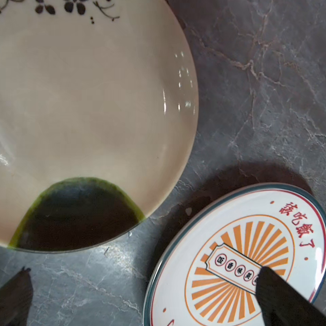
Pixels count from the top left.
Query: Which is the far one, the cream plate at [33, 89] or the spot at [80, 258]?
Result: spot at [80, 258]
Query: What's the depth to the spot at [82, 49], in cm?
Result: 12.1
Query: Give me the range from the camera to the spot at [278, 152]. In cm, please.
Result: 19.7
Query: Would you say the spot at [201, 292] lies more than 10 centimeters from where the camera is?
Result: yep
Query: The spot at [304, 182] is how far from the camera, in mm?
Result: 219
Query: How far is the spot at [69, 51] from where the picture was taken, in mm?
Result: 119
